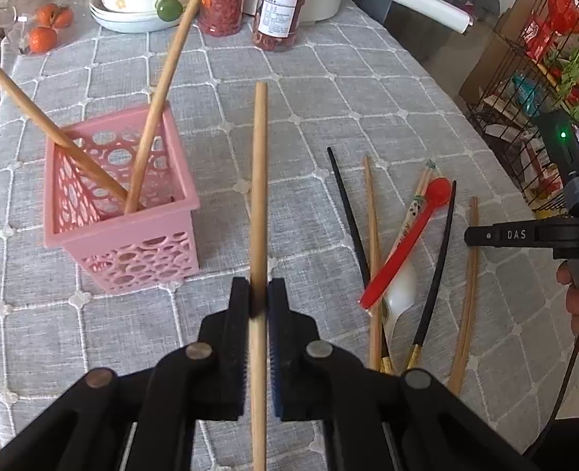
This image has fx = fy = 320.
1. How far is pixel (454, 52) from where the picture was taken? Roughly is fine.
approximately 121 centimeters
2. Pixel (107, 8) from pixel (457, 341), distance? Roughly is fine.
approximately 54 centimeters
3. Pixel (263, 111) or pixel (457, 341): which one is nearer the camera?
pixel (263, 111)
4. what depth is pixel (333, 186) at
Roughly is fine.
approximately 28 centimeters
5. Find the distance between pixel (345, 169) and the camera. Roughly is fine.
approximately 30 centimeters
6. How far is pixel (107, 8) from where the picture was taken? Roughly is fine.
approximately 29 centimeters
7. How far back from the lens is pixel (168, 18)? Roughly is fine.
approximately 28 centimeters
